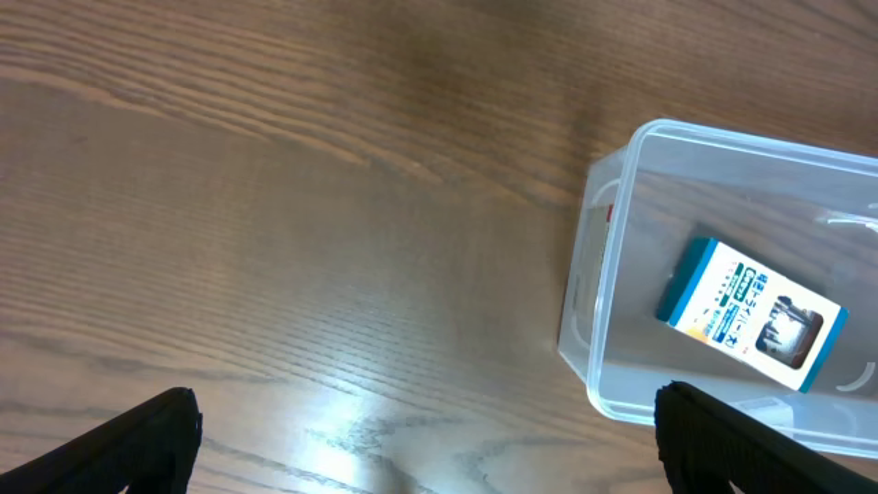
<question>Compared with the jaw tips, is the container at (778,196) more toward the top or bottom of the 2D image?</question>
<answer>top</answer>
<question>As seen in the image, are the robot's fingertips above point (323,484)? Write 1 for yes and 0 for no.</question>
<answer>1</answer>
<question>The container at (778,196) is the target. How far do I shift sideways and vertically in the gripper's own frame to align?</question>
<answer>right by 288 millimetres and down by 56 millimetres</answer>
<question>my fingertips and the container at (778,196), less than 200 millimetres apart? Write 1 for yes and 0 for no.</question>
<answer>0</answer>
